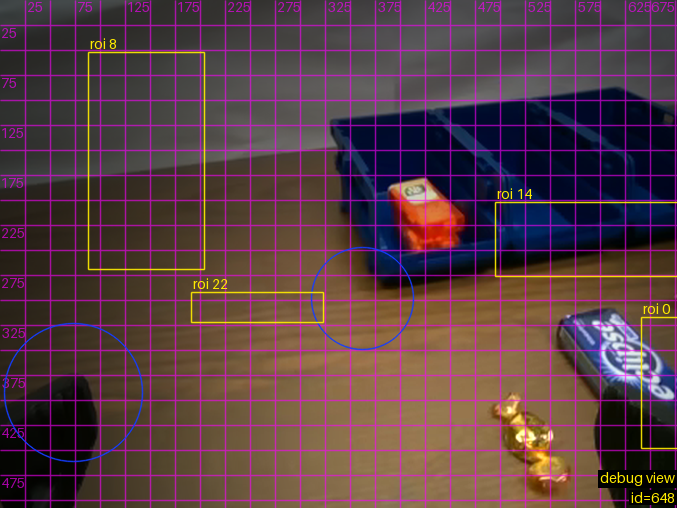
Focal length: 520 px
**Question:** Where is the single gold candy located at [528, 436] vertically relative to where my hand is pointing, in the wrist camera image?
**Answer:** Down 14.6 cm.

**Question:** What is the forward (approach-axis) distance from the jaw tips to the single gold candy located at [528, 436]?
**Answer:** 12.6 cm.

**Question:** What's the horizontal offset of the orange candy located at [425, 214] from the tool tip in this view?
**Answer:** Right 5.0 cm.

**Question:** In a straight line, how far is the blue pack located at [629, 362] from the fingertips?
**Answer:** 26.0 cm.

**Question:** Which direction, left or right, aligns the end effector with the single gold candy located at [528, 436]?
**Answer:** Right.

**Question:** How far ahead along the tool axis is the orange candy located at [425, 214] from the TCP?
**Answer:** 29.2 cm.

